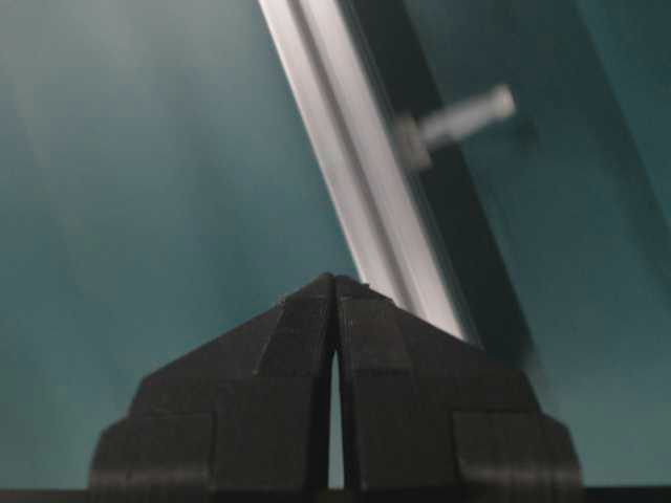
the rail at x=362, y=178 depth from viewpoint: 258 mm
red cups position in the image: Not in this picture
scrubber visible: No
